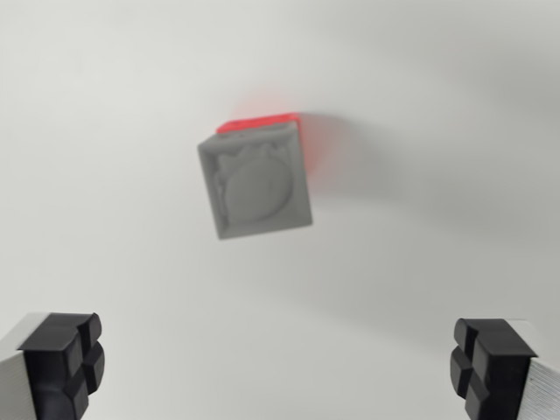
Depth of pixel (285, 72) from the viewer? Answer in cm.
Roughly 32.8 centimeters.

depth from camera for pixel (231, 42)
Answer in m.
I'd estimate 0.323 meters.

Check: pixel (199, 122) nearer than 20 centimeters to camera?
no

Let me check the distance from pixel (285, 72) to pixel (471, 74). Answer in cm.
That's roughly 13.6 centimeters.

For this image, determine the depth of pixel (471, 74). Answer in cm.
Depth: 32.8 centimeters.

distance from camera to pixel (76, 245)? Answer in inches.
The depth is 14.3 inches.

